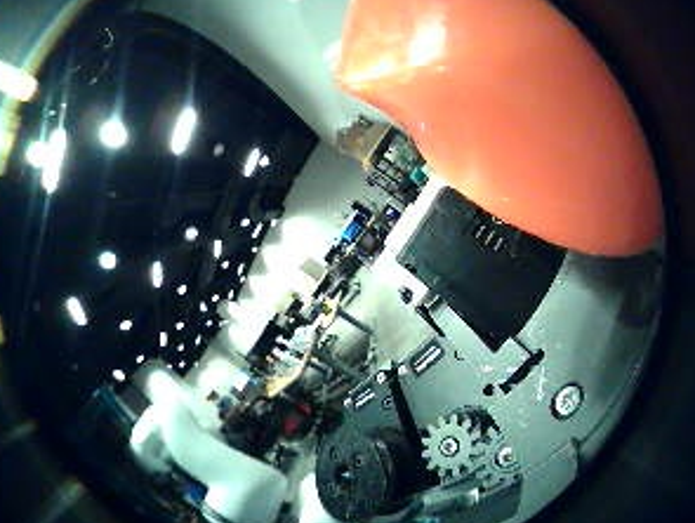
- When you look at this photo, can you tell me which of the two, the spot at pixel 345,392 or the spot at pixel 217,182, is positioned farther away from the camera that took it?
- the spot at pixel 217,182
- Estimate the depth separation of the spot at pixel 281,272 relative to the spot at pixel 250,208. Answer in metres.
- about 1.74 m
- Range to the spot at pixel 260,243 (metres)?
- about 6.30 m
